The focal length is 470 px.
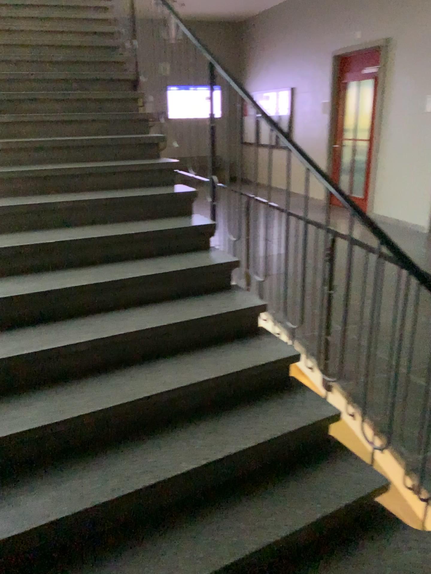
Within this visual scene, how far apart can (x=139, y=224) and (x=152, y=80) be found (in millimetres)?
1348

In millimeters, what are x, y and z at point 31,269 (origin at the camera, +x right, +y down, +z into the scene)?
(-966, -61, 2500)

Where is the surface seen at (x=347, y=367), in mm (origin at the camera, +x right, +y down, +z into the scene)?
(763, 498, 2709)

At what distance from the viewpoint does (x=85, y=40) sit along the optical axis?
4.49 m

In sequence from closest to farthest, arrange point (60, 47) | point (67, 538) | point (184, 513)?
point (67, 538), point (184, 513), point (60, 47)

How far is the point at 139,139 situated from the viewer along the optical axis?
3.60m

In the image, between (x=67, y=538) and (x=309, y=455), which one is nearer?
(x=67, y=538)

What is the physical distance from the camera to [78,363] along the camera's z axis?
2.11m

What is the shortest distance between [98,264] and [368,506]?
5.77 feet

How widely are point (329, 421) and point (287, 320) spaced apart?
1725 millimetres

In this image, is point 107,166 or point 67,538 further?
point 107,166

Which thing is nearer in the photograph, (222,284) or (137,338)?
(137,338)

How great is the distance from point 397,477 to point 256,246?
6.65ft

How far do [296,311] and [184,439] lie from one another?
6.22 ft

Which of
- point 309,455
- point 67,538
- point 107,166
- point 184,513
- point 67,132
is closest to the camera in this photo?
point 67,538

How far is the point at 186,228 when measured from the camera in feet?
9.30

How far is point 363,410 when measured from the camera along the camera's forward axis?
2279mm

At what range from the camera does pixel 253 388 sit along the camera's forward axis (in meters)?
2.23

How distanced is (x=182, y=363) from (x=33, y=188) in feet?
5.13

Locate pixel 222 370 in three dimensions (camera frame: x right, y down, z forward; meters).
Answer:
(0.03, 0.40, 2.12)

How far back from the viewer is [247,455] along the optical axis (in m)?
1.91

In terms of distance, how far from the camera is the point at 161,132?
137 inches

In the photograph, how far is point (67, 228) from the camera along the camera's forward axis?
8.91 feet
